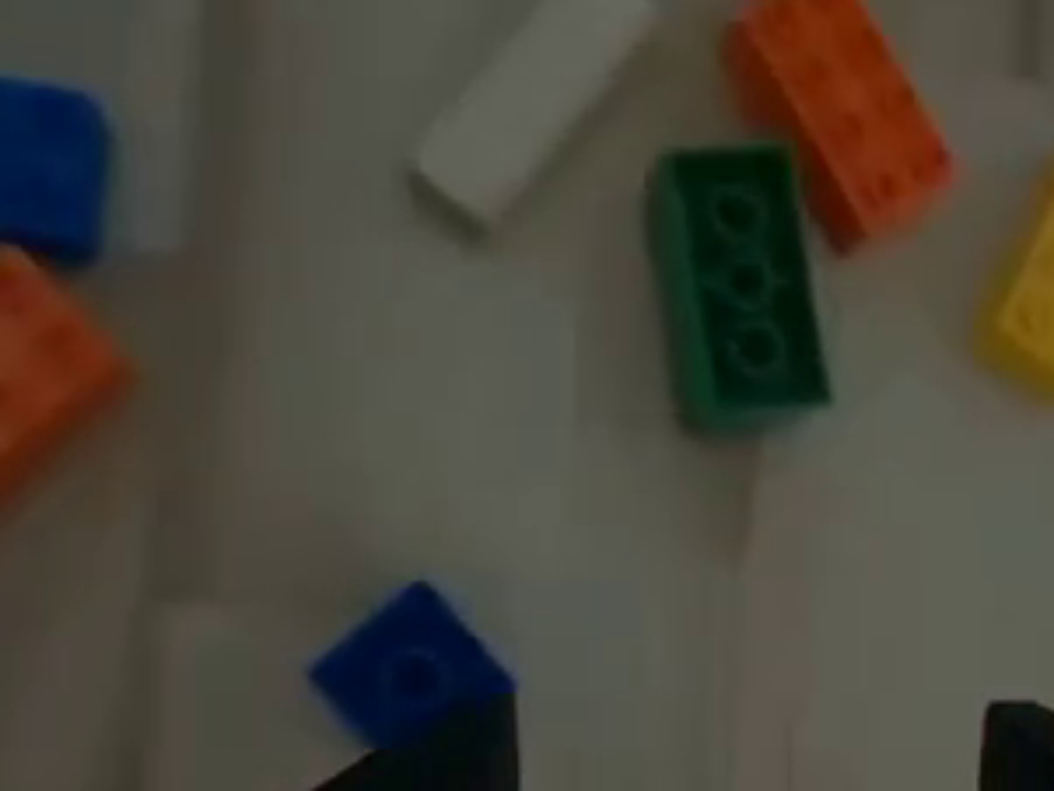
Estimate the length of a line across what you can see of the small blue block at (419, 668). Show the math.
Real span ≈ 3.3 cm
Edge pixels: (348, 730), (468, 628)
Apparent span = sqrt((468 - 348)^2 + (730 - 628)^2) = 157 px
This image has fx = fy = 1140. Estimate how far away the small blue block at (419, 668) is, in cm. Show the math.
Distance from the camera = focal length * real span / apparent span = 1140 * 3.3 / 157 = 24.0 cm
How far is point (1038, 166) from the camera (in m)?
0.312
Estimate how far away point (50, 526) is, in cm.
24.6
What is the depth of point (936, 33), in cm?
30.7
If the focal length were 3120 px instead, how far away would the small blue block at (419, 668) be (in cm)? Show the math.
Distance from the camera = focal length * real span / apparent span = 3120 * 3.3 / 157 = 65.6 cm
